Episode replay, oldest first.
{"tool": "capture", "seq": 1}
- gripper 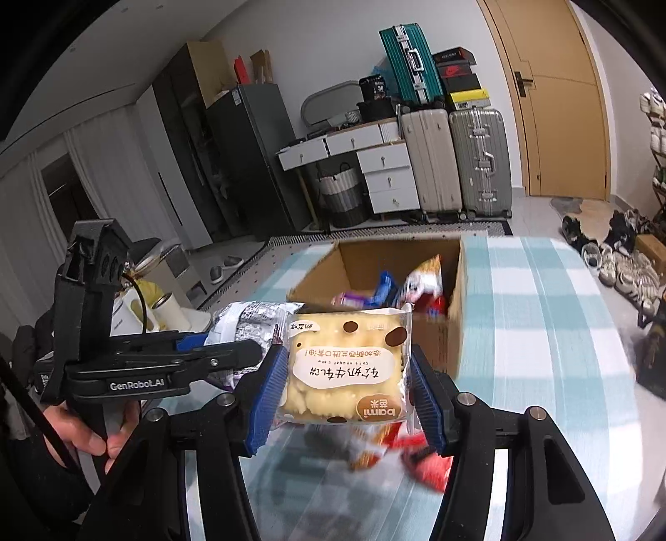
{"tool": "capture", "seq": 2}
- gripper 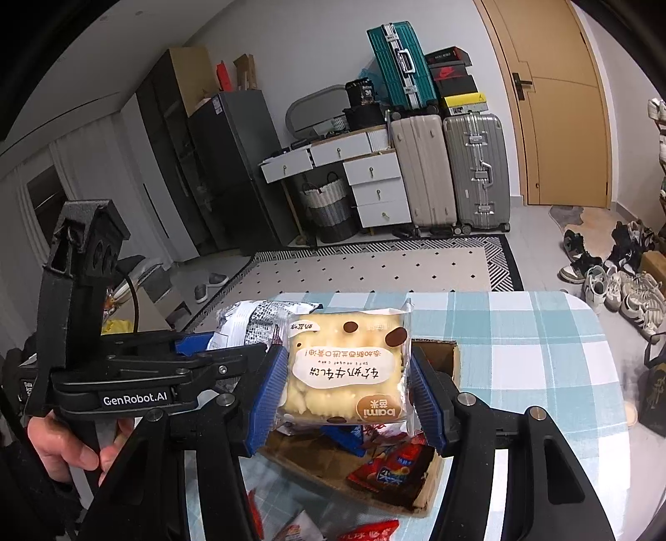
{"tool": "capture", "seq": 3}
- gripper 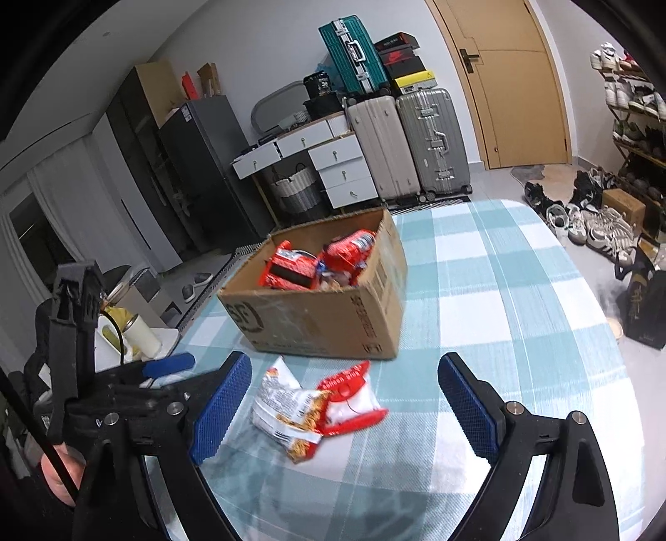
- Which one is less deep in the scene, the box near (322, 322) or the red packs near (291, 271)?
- The box
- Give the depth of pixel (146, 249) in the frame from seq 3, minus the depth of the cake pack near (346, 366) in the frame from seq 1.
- 2.72m
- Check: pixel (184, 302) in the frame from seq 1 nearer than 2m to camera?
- Yes
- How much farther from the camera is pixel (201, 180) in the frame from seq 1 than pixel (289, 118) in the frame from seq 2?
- 0.61m
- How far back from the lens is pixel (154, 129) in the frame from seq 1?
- Approximately 2.17m
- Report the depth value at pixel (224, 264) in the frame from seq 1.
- Approximately 2.33m
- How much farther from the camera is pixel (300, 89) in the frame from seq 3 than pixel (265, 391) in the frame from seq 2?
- 1.68m
